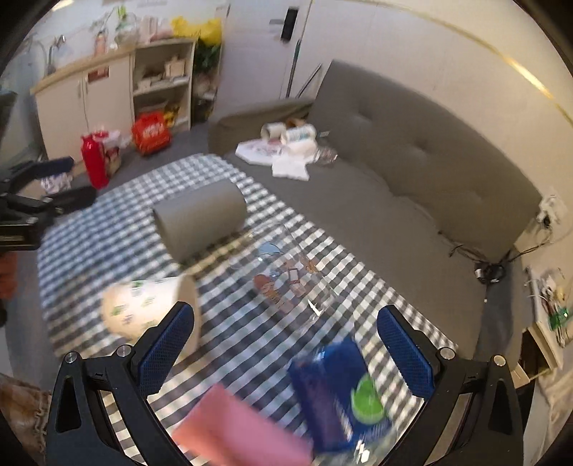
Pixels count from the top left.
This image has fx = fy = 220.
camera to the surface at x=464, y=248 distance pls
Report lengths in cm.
Around 70.0 cm.

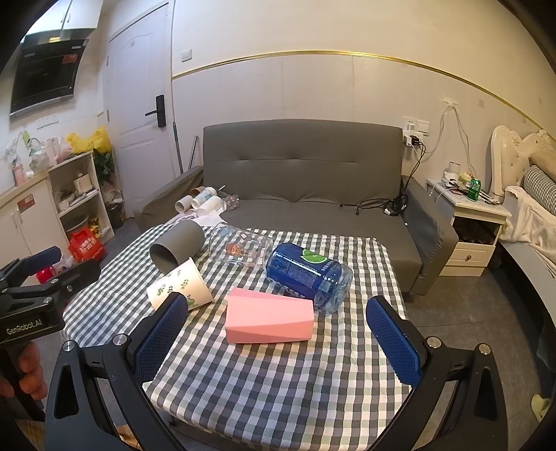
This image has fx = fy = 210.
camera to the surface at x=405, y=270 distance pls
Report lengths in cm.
Around 70.5 cm.

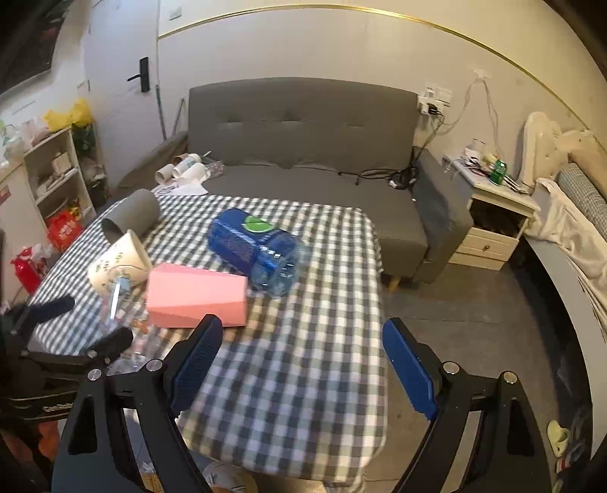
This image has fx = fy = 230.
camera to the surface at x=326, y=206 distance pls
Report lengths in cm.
Around 39.8 cm.

